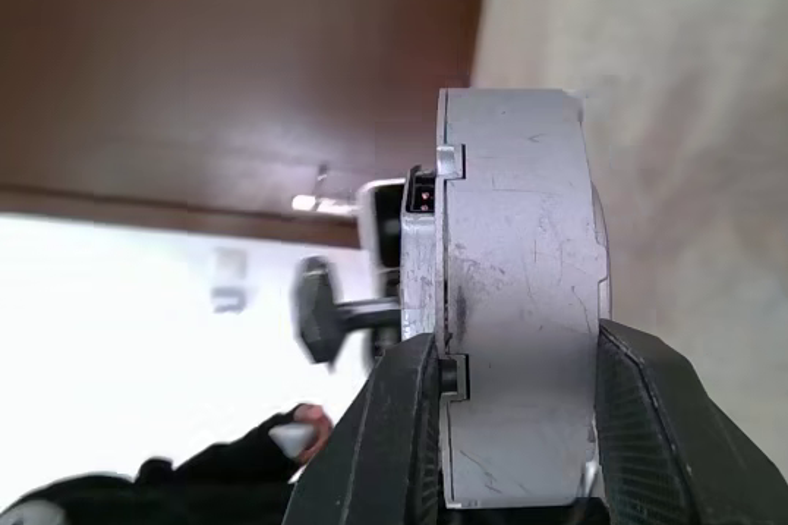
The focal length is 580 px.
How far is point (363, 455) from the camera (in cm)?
6.8
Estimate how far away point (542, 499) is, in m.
0.108
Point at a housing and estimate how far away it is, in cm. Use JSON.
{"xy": [520, 272], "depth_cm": 9.9}
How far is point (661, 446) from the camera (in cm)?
6.8
